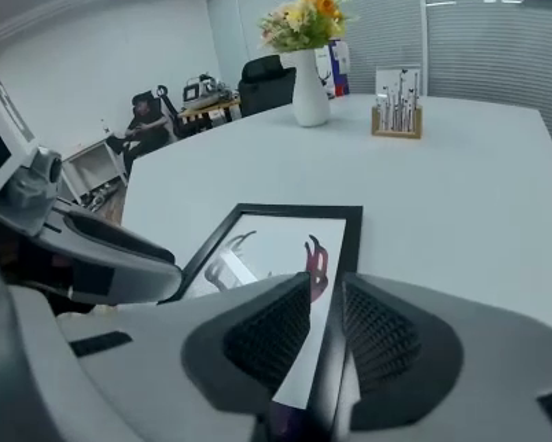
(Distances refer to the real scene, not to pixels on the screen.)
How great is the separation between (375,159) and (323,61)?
839mm

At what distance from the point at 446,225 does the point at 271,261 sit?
171 mm

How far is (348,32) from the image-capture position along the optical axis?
1.070m

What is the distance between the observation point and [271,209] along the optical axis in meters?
0.241

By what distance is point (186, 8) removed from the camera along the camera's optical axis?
2.485 meters

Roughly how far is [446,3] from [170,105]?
3.591 meters

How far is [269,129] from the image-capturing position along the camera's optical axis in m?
0.586

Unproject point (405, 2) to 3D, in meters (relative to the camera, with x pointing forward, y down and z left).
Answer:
(0.623, -1.268, -0.698)

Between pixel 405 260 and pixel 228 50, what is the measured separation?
3801 mm

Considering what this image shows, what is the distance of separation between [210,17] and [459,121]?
434.5 cm

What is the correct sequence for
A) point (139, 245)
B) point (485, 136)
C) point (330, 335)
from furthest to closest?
point (485, 136), point (139, 245), point (330, 335)

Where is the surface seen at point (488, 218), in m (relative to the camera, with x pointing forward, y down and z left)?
(0.143, 0.010, -0.209)

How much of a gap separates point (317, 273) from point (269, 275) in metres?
0.040

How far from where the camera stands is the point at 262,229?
8.79 inches

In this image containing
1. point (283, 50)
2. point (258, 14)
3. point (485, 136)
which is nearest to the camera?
point (485, 136)

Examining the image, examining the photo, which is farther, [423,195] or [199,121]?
[199,121]

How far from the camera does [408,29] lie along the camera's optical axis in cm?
73.0

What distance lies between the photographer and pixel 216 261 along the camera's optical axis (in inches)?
8.09

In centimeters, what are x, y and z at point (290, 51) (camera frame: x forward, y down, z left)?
(41.9, -42.6, -1.7)

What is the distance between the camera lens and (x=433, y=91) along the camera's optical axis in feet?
2.797

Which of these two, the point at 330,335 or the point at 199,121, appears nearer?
the point at 330,335

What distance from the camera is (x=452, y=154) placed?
243mm

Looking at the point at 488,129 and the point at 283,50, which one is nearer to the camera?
the point at 488,129
